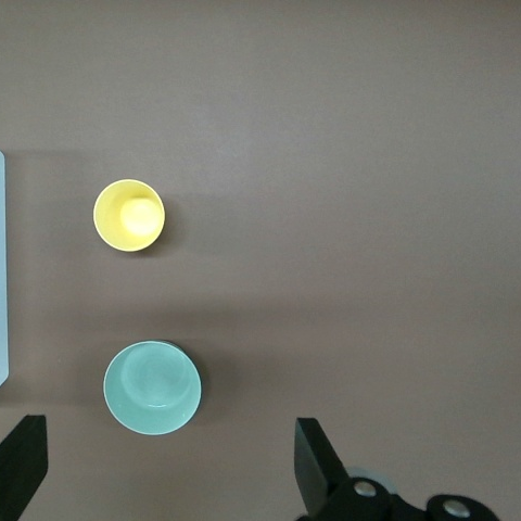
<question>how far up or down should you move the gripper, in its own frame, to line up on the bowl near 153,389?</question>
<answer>For the arm to point straight at the bowl near 153,389, its up/down shift in the gripper's frame is 13.8 centimeters down.</answer>
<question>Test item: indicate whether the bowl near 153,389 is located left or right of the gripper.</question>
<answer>In this image, the bowl near 153,389 sits on the gripper's left.</answer>
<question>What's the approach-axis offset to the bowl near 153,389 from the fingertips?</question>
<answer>Along the tool axis, the bowl near 153,389 sits beyond the tool tip by 38.7 centimeters.</answer>
